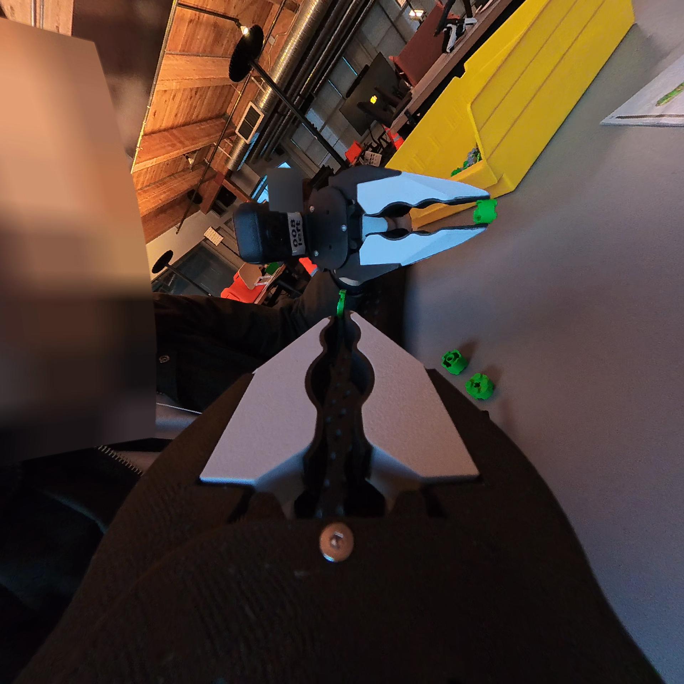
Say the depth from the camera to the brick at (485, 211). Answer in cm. Estimated at 19.1 centimeters.
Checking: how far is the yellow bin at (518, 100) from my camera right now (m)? Somewhere near 0.289 meters.
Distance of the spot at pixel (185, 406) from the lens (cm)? 35.9 centimeters.
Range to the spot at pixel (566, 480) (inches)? About 5.0 inches.
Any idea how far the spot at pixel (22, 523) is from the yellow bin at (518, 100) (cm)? I get 58.8 centimeters.
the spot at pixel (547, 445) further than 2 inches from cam Yes
